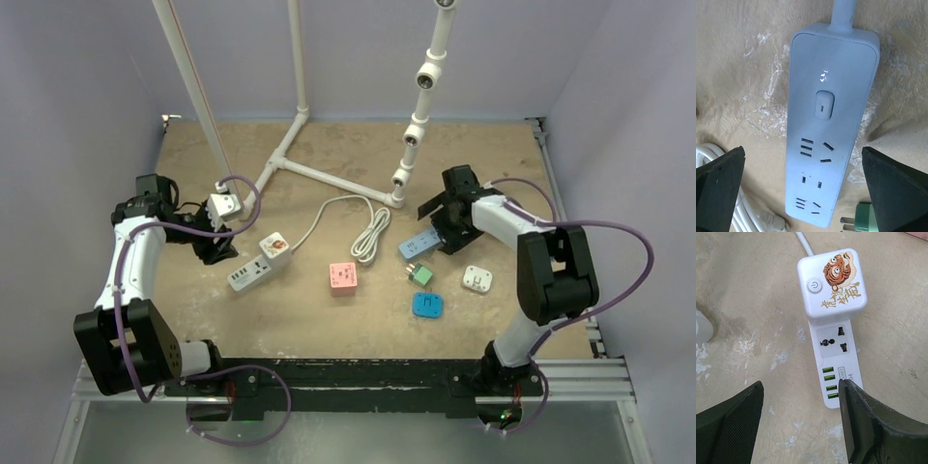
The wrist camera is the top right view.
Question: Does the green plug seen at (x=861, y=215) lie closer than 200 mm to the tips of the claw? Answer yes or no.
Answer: yes

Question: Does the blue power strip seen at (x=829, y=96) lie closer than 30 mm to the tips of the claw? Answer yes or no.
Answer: no

